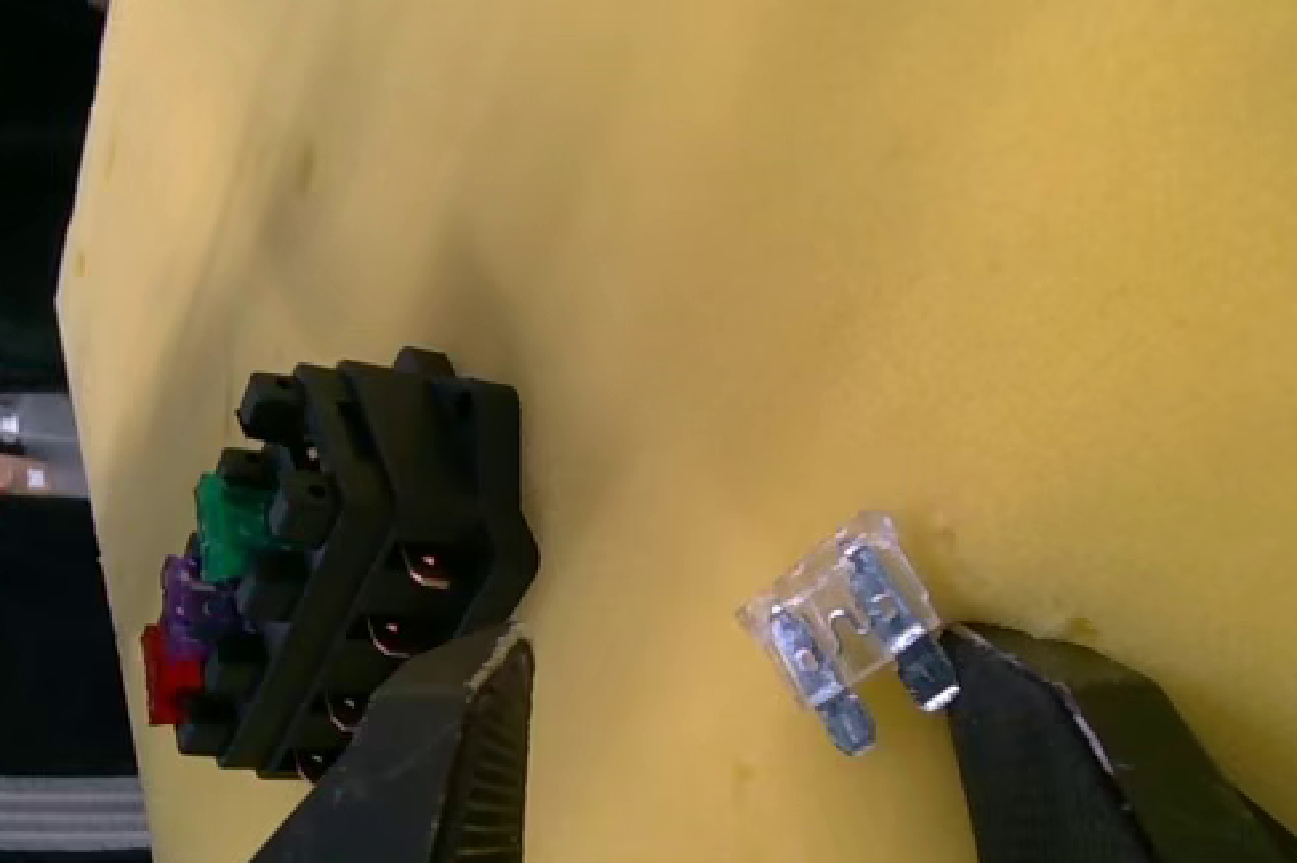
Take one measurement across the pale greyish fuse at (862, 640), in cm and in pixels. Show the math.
Physical span ≈ 1.6 cm
Edges: (795, 692), (926, 592)
Apparent span = sqrt((926 - 795)^2 + (692 - 592)^2) = 165 px
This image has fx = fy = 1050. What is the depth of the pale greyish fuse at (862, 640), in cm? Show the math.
Distance = focal length * physical span / apparent span = 1050 * 1.6 / 165 = 10.2 cm
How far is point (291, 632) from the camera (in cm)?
15.0
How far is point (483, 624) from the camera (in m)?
0.15
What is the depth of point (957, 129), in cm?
9.8
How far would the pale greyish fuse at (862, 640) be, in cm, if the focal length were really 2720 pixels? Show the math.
Distance = focal length * physical span / apparent span = 2720 * 1.6 / 165 = 26.4 cm
